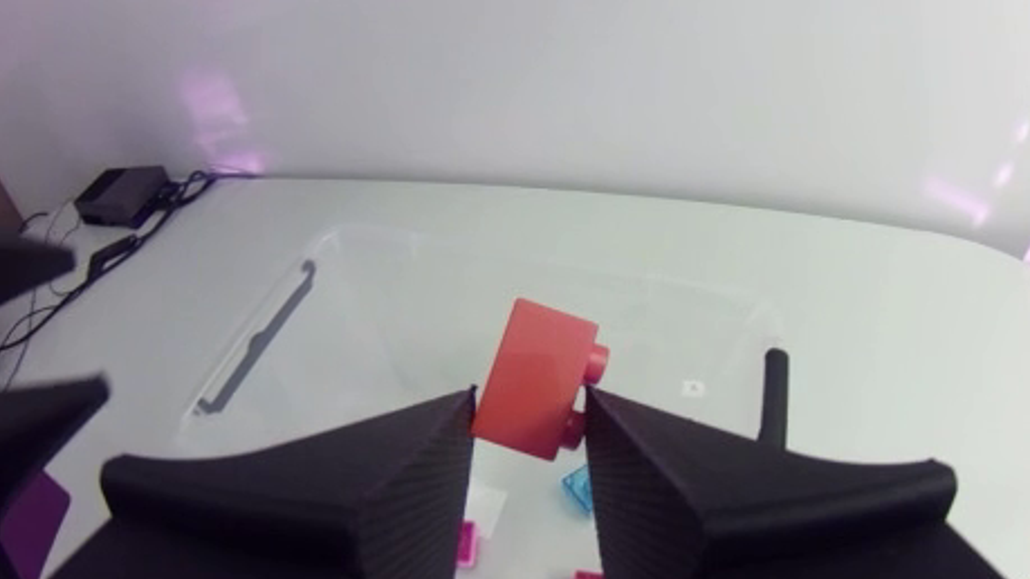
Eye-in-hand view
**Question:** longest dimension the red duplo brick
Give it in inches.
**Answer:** Around 1.3 inches long.

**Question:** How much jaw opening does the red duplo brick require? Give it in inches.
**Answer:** Around 0.8 inches across.

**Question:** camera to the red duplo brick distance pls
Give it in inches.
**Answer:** Somewhere near 4.4 inches.

